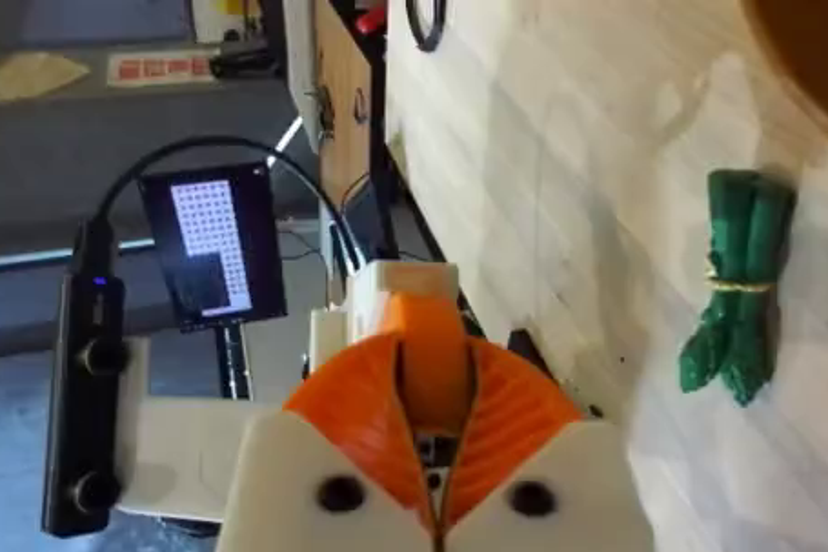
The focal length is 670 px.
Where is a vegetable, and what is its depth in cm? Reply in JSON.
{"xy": [736, 283], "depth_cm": 27.2}
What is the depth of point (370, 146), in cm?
133.9
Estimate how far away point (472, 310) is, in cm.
63.8
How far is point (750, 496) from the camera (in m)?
0.308
